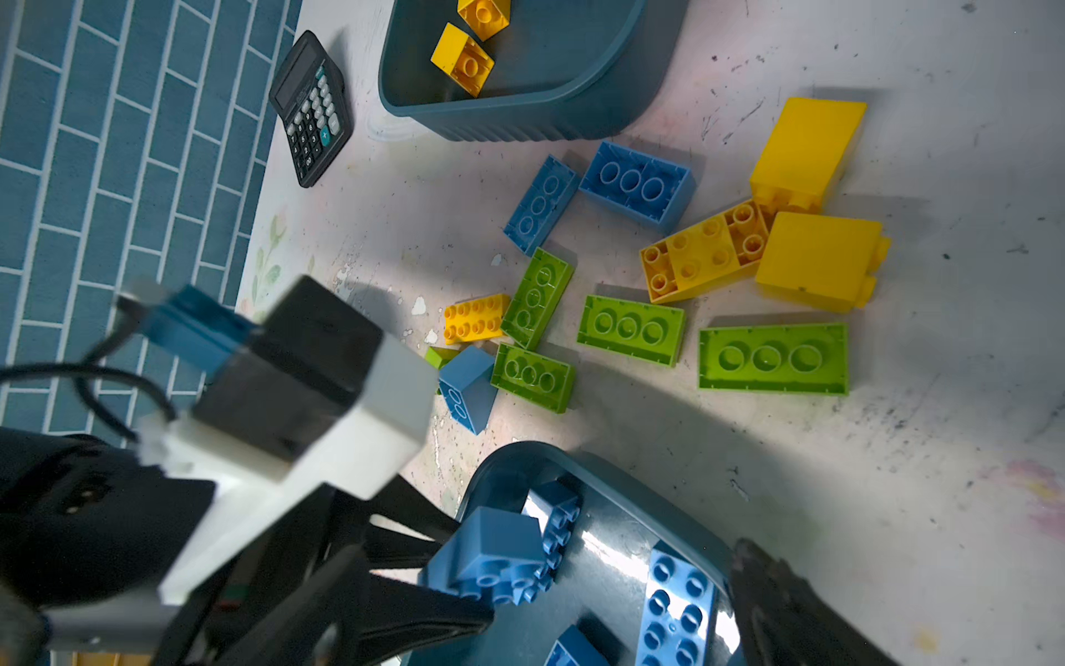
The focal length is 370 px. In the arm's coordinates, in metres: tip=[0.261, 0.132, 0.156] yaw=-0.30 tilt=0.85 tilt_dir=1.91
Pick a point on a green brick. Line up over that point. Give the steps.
Green brick: pixel (782, 359)
Going straight down, the gripper lands at: (680, 483)
Gap right in the image ≈ 0.055 m
Gap up in the image ≈ 0.060 m
Image right, in the arm's axes = (cos(yaw), sin(yaw)) = (cos(-0.30), sin(-0.30)) = (0.955, -0.296)
Image up, in the arm's axes = (-sin(yaw), cos(yaw)) = (0.296, 0.955)
Move = gap right × image right + gap up × image up = 0.055 × (0.955, -0.296) + 0.060 × (0.296, 0.955) = (0.070, 0.041) m
Goal = tip + move = (0.261, 0.132) + (0.070, 0.041) = (0.331, 0.173) m
Length of the move = √(0.070² + 0.041²) = 0.081 m
Lined up before moving (within 0.02 m)? 0.081 ≥ 0.02, so no
